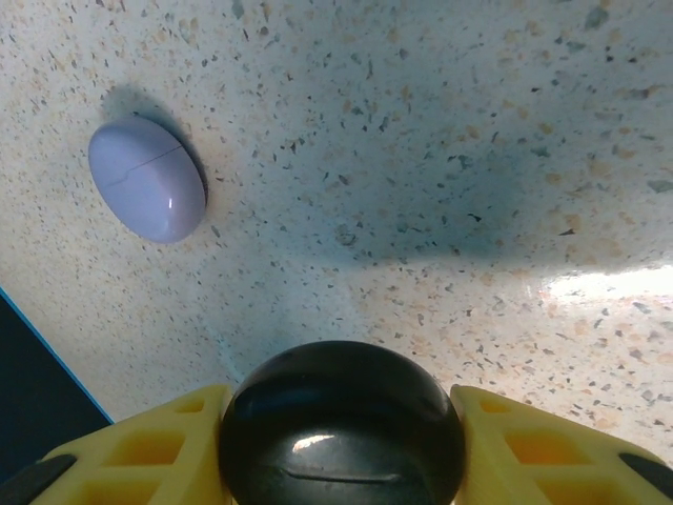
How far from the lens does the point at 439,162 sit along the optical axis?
0.341 feet

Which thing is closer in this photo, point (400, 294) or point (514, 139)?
point (514, 139)

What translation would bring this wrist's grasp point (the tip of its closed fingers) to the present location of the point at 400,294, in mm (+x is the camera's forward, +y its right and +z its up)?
(42, 19, 22)

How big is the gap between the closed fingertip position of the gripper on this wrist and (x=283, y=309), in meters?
0.09

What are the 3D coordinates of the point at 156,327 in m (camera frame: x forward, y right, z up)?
(0.259, -0.115, -0.045)

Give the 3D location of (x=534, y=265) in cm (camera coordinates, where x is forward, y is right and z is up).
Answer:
(10.5, 5.0, -0.2)

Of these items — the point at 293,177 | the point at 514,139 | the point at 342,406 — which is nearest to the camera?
the point at 342,406

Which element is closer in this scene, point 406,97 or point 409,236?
point 406,97

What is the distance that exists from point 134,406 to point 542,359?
39.2 cm

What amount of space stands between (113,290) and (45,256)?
80mm

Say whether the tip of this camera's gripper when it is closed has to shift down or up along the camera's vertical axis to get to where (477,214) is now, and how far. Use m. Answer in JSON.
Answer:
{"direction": "up", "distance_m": 0.046}

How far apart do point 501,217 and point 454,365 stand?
59 mm

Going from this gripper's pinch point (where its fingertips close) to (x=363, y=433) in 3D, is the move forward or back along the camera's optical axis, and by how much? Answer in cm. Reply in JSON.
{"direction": "back", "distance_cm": 2.5}

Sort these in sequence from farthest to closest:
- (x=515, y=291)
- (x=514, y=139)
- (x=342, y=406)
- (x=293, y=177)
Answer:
1. (x=293, y=177)
2. (x=515, y=291)
3. (x=514, y=139)
4. (x=342, y=406)

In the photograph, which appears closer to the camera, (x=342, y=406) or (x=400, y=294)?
(x=342, y=406)

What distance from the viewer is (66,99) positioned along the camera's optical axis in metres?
0.18

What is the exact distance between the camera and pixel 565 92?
0.08m

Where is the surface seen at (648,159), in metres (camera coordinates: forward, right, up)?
(0.081, 0.061, 0.019)

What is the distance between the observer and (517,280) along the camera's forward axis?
11.0 centimetres

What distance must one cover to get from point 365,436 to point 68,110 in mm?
192

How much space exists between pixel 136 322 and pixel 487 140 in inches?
10.08

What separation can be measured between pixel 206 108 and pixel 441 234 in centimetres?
8.7

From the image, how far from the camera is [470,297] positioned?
0.12 metres

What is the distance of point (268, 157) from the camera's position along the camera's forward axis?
133 millimetres

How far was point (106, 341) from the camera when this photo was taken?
1.080 feet

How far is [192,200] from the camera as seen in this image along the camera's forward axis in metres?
0.15

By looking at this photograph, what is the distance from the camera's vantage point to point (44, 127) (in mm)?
200
